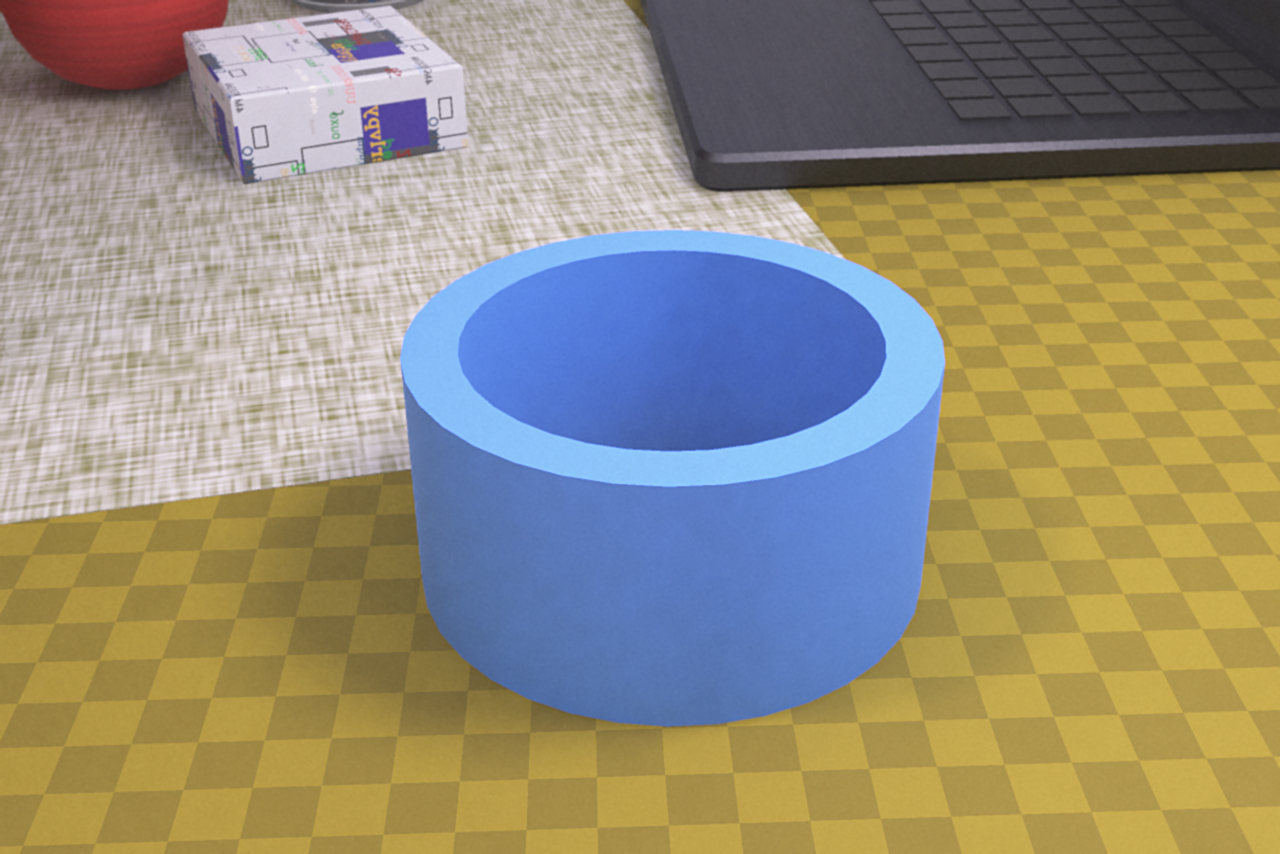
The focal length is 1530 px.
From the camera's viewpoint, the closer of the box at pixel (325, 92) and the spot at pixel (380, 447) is the spot at pixel (380, 447).
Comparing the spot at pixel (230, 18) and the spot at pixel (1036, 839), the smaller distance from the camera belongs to the spot at pixel (1036, 839).
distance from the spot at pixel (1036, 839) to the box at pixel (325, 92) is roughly 0.319 m
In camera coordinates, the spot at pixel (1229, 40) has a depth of 0.541 m.
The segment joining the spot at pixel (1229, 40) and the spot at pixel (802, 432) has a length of 0.374 m.
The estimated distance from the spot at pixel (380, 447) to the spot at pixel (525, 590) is 0.094 m.
